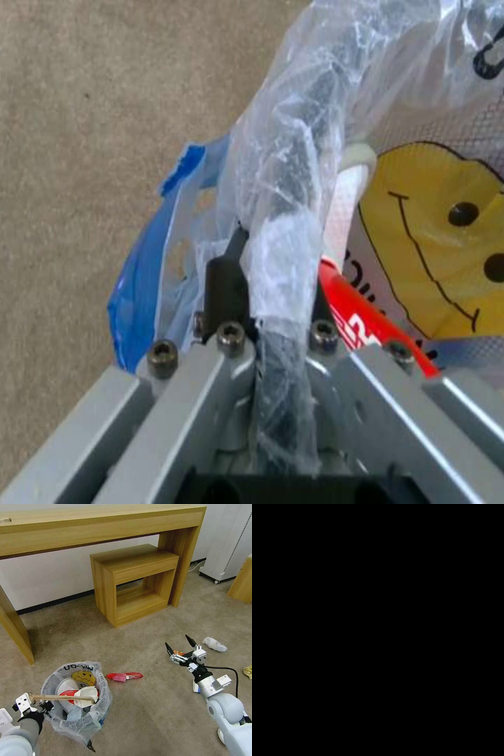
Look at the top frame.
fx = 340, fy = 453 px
[INFO] depth at the yellow smiley seen at column 449, row 245: 22.2 centimeters.
[INFO] depth at point column 304, row 244: 10.4 centimeters.
[INFO] depth at point column 332, row 176: 11.7 centimeters.
[INFO] depth at point column 100, row 141: 42.8 centimeters.
[INFO] depth at point column 478, row 424: 7.6 centimeters.
[INFO] depth at point column 483, row 300: 21.6 centimeters.
[INFO] point column 373, row 446 depth value: 8.3 centimeters.
